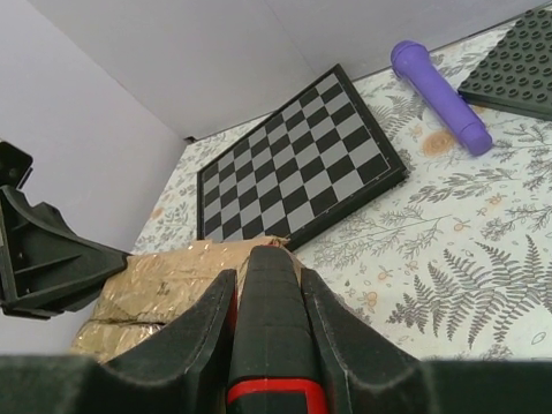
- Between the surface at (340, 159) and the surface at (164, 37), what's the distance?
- 44.1 centimetres
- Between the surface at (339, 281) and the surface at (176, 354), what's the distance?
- 42.4 centimetres
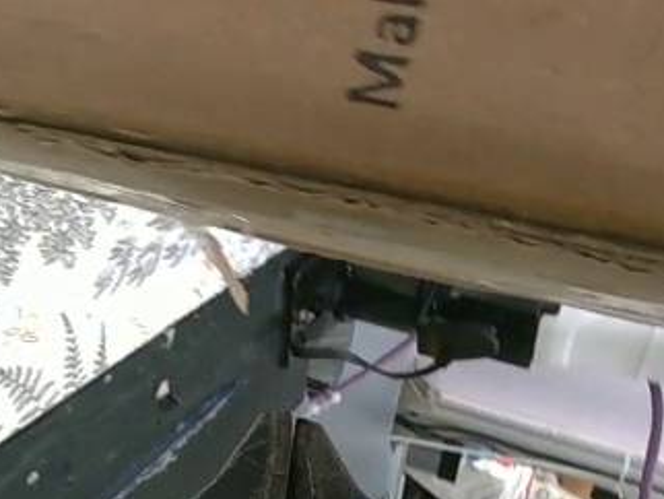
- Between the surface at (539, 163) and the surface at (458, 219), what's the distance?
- 1.2 centimetres
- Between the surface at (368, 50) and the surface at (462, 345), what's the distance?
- 42.9 centimetres
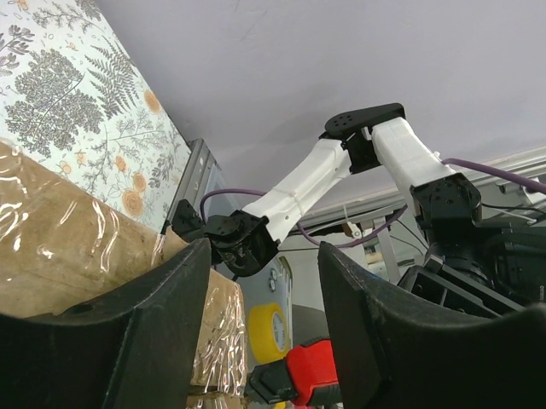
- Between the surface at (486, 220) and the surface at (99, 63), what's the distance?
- 53.1 centimetres
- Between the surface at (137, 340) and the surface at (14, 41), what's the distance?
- 41.9 centimetres
